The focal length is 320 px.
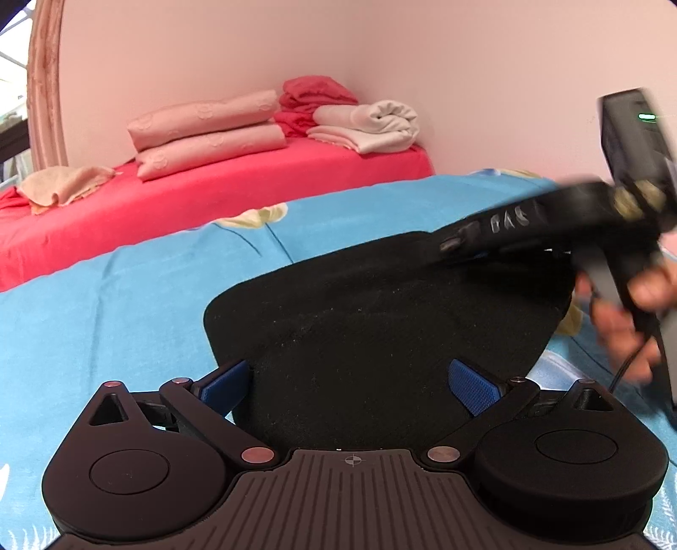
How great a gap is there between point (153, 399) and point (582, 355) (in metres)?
0.274

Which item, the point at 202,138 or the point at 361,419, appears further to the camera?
the point at 202,138

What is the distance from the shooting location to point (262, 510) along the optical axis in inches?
1.73

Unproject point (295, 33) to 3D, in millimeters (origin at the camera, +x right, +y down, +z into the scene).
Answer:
(-260, -1205, 1131)

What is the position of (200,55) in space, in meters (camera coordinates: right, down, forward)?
(-0.668, -1.028, 1.006)

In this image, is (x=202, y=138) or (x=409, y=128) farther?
(x=409, y=128)

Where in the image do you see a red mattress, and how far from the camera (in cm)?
(253, 186), 81.0 cm

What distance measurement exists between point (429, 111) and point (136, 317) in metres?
1.125

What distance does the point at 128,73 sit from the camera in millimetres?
877

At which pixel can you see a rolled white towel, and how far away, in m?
[368,126], 0.909 m

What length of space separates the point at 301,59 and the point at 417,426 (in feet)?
5.297

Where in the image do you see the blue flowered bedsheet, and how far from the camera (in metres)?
(105,321), 0.246 metres

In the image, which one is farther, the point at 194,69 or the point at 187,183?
the point at 194,69

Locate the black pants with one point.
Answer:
(381, 321)

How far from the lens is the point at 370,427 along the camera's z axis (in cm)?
12.4

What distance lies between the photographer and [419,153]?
1026 mm

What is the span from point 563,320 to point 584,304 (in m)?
0.040

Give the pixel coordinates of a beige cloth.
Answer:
[63,186]

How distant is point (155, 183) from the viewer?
28.57 inches

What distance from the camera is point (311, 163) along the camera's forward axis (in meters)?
0.869

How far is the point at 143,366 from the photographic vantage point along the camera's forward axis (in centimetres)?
21.1

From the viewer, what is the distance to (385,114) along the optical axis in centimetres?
88.8
